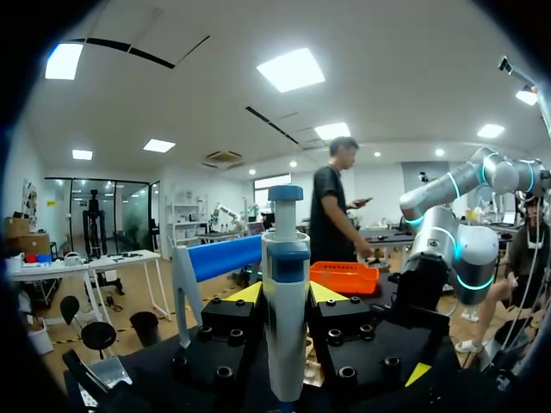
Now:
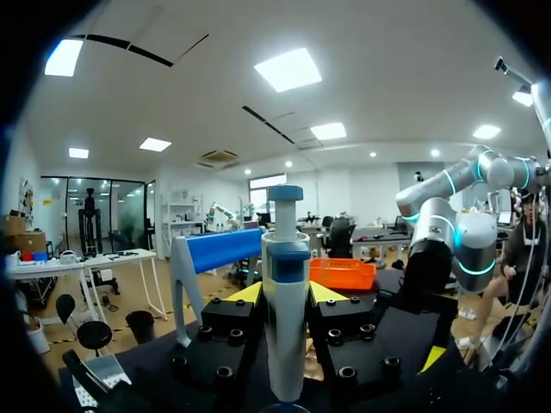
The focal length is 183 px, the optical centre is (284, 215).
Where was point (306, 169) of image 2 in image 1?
[311, 170]
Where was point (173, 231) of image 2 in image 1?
[178, 232]
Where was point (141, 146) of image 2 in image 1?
[145, 147]
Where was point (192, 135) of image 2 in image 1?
[196, 136]
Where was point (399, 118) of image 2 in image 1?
[402, 117]
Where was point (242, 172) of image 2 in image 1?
[246, 172]
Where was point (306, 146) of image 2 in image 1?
[311, 146]
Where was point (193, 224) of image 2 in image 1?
[197, 224]
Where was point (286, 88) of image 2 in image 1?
[289, 88]
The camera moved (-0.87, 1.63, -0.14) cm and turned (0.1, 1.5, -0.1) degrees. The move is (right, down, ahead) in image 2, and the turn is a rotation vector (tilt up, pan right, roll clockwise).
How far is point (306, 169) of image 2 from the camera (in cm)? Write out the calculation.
Match in image 1: (311, 170)
Lens distortion: small
With the camera's turn undone = (311, 170) rotated by (-0.1, -1.5, 0.1) degrees = (306, 171)
Parallax in y = 171 - 169 = 2 px, too small to triangulate
Depth by eye ≈ 575.3 cm
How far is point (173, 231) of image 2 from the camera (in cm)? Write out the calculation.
Match in image 1: (178, 232)
Lens distortion: too large to triangulate
Depth by eye ≈ 406.7 cm
